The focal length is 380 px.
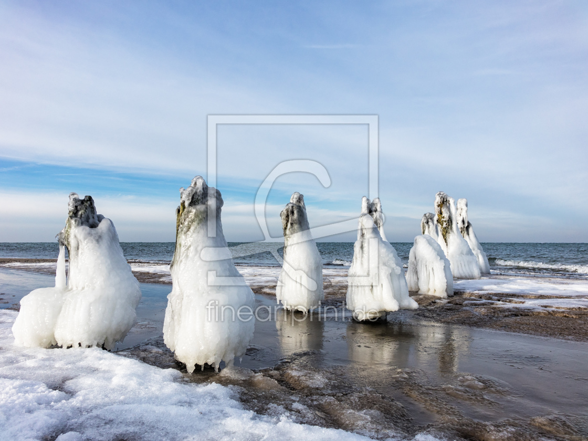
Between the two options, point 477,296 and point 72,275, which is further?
point 477,296

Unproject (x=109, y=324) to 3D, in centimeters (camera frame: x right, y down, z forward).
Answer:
(-318, 180, 655)

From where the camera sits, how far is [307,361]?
660 cm

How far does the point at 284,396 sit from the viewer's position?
5045mm

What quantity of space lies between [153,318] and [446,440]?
27.2 ft

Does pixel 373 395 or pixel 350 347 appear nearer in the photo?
pixel 373 395

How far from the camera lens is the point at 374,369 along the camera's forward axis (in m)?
6.20

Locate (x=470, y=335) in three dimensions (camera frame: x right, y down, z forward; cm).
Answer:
(397, 259, 855)

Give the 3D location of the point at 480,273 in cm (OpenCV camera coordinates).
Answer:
(963, 277, 1968)

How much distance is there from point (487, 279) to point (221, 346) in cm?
1749

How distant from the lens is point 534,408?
15.6ft

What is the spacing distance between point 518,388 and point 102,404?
5593 millimetres

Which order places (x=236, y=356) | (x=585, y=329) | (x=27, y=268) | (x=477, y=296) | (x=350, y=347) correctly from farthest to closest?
1. (x=27, y=268)
2. (x=477, y=296)
3. (x=585, y=329)
4. (x=350, y=347)
5. (x=236, y=356)

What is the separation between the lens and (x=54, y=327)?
662 centimetres

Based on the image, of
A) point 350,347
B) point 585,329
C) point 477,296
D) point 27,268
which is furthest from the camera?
point 27,268

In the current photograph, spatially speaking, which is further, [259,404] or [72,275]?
[72,275]

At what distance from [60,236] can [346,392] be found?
588 centimetres

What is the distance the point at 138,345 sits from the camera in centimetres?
743

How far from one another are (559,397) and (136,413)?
545cm

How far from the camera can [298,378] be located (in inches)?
224

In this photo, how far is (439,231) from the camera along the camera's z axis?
66.0ft

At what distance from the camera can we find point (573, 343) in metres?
7.87

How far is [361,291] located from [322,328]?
1.42 meters
